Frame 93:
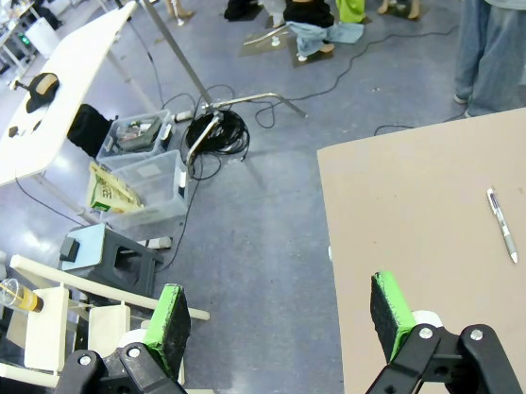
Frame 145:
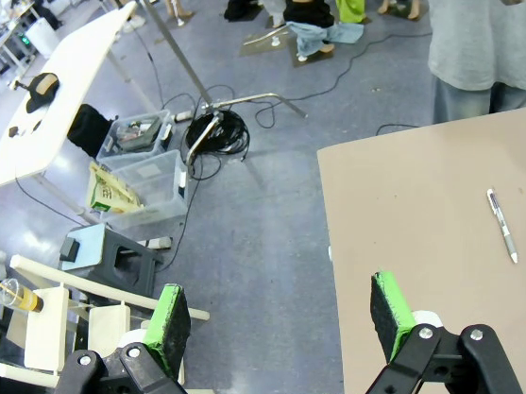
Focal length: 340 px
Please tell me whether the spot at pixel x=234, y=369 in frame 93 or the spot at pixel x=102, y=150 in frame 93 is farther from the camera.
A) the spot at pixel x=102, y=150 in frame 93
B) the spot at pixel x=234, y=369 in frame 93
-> A
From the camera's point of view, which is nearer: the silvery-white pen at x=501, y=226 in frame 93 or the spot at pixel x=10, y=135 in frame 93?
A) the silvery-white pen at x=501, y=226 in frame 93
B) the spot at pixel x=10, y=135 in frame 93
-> A
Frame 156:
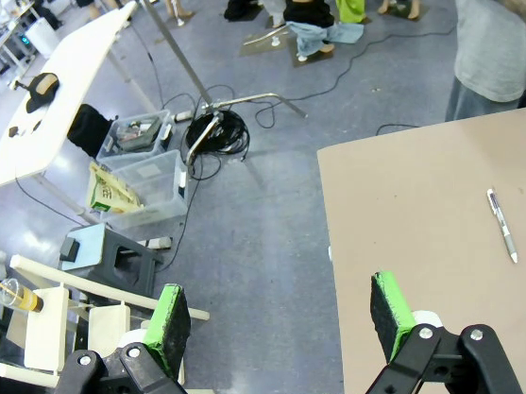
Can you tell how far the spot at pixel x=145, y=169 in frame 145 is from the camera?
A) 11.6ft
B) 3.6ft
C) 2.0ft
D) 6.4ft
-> D
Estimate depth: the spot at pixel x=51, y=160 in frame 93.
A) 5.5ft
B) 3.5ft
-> B
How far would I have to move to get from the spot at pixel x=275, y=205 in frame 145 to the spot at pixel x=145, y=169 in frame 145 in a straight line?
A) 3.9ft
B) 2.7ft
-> B
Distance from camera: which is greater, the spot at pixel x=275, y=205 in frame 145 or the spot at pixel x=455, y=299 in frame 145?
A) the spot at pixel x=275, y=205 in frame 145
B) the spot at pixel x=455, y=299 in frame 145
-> A
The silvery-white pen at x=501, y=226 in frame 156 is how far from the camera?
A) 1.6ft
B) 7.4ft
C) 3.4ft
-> A
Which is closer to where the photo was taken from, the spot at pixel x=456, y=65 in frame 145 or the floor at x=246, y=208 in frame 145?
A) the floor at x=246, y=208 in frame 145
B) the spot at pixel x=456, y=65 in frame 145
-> B
